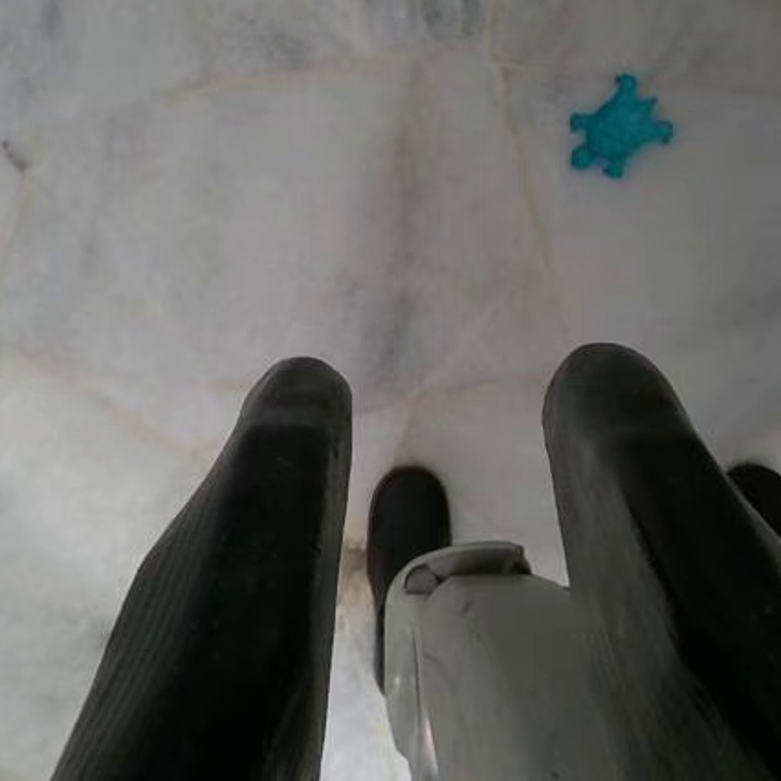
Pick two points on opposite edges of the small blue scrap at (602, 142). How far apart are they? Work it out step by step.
True span ≈ 9.2 cm
Endpoints: (574, 167), (655, 99)
Span in the image = √((655 - 574)² + (167 - 99)²) = 106 px
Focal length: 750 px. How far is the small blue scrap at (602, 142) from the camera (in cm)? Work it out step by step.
Distance = focal length · true span / span in the image = 750 · 9.2 / 106 = 65.1 cm
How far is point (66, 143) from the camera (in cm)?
63.5
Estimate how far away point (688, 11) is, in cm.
64.4
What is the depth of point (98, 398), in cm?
62.8
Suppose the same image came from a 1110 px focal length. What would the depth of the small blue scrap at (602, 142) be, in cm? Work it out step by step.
Distance = focal length · true span / span in the image = 1110 · 9.2 / 106 = 96.3 cm
